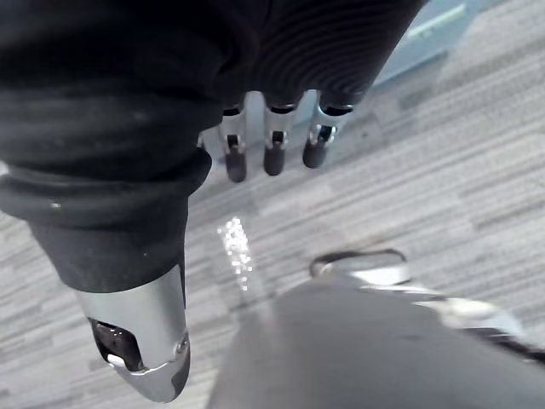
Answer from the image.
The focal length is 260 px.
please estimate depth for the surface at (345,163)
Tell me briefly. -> Looks like 51.9 centimetres.
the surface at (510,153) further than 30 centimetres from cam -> Yes.
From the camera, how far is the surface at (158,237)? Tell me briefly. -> 6.5 centimetres or so.
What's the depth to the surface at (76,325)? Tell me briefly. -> It's about 73.7 centimetres away.
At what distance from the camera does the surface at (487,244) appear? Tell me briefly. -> 46.2 centimetres.
